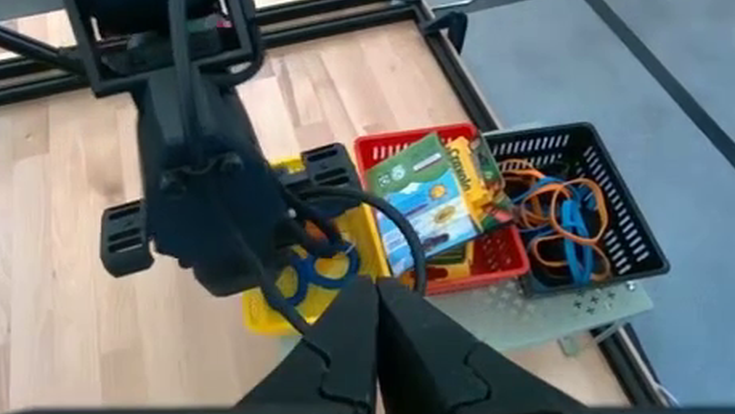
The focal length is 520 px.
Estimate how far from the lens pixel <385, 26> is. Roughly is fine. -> 84 cm
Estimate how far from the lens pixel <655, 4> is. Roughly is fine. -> 232 cm
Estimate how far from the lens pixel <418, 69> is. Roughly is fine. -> 79 cm
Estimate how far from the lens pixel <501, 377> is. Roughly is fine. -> 7 cm
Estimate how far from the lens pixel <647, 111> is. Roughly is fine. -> 198 cm
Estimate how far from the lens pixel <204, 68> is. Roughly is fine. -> 24 cm
